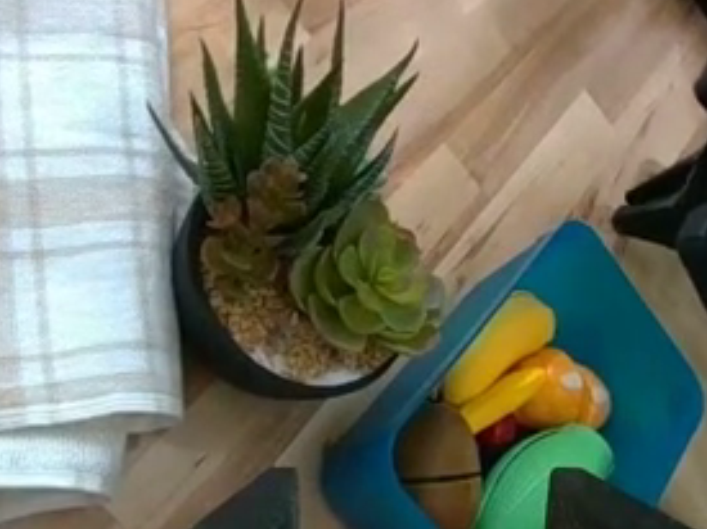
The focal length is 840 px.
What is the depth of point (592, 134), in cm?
55.6
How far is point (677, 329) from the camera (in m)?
0.546
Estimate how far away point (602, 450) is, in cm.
41.9
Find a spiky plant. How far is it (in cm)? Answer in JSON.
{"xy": [366, 291], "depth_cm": 31.8}
